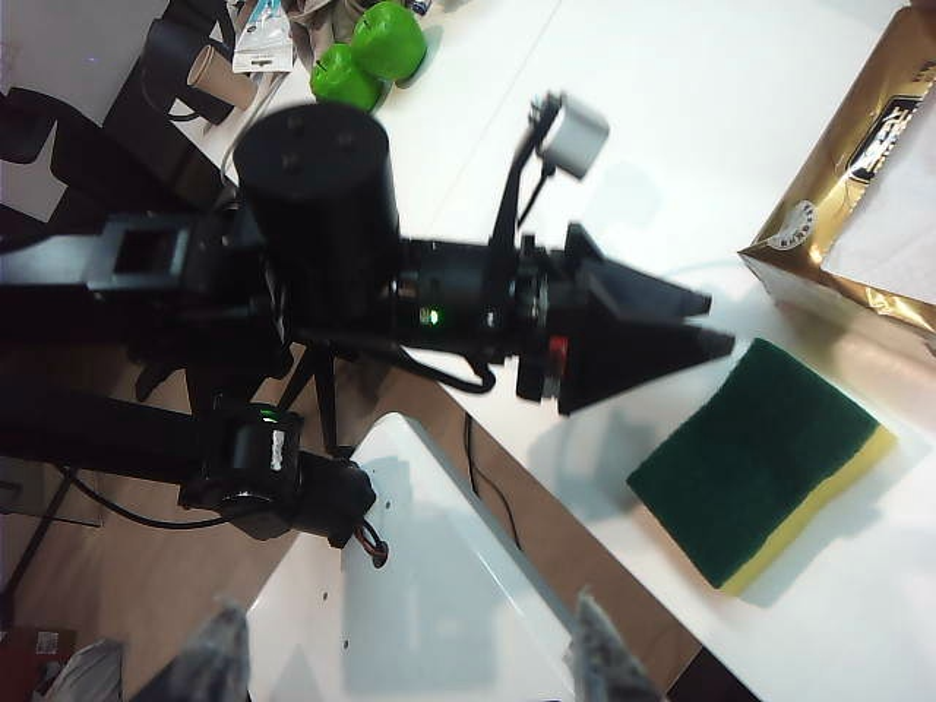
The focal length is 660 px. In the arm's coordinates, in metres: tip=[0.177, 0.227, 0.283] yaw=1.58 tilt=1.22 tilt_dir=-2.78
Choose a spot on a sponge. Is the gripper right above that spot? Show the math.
Sponge: pixel (778, 442)
Where the gripper would land: (915, 699)
Gap right in the image ≈ -0.021 m
Gap up in the image ≈ 0.104 m
Image right, in the arm's axes = (cos(yaw), sin(yaw)) = (cos(1.58), sin(1.58)) = (-0.009, 1.000)
Image up, in the arm's axes = (-sin(yaw), cos(yaw)) = (-1.000, -0.009)
Move = gap right × image right + gap up × image up = -0.021 × (-0.009, 1.000) + 0.104 × (-1.000, -0.009) = (-0.104, -0.022) m
Target = tip + move = (0.177, 0.227) + (-0.104, -0.022) = (0.073, 0.205) m
Length of the move = √((-0.104)² + (-0.022)²) = 0.106 m
Lined up (within 0.02 m)? 0.106 ≥ 0.02, so no
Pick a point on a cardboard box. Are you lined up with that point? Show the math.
Cardboard box: pixel (791, 247)
Where the gripper would land: (915, 699)
Gap right in the image ≈ 0.016 m, ignoring height (the point only appears left of the landing spot because of the viewpoint)
Gap up in the image ≈ 0.174 m
Image right, in the arm's axes = (cos(yaw), sin(yaw)) = (cos(1.58), sin(1.58)) = (-0.009, 1.000)
Image up, in the arm's axes = (-sin(yaw), cos(yaw)) = (-1.000, -0.009)
Move = gap right × image right + gap up × image up = 0.016 × (-0.009, 1.000) + 0.174 × (-1.000, -0.009) = (-0.174, 0.014) m
Target = tip + move = (0.177, 0.227) + (-0.174, 0.014) = (0.003, 0.241) m
Length of the move = √((-0.174)² + 0.014²) = 0.175 m
Lined up (within 0.02 m)? 0.175 ≥ 0.02, so no
